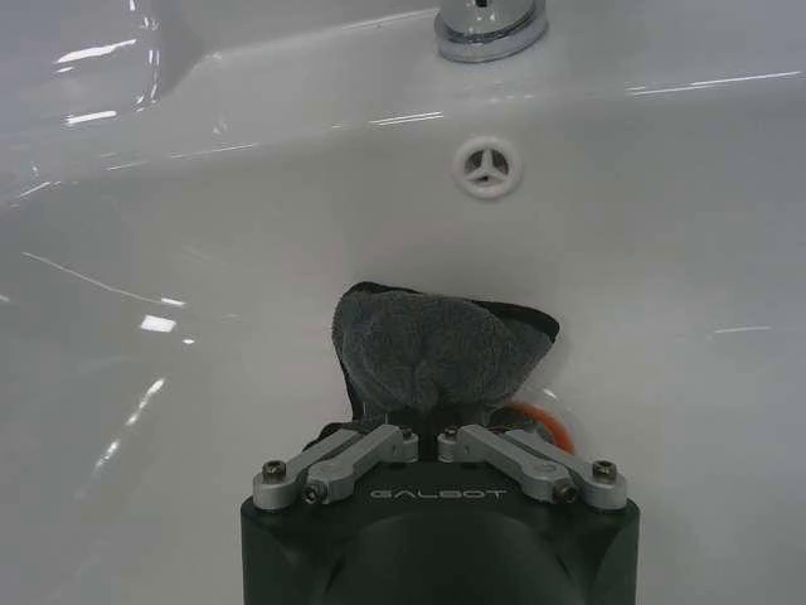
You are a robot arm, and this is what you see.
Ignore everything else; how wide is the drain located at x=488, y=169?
2.8 cm
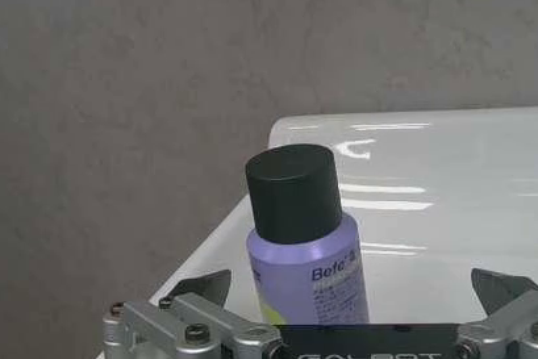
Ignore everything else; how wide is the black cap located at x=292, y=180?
3.0 cm
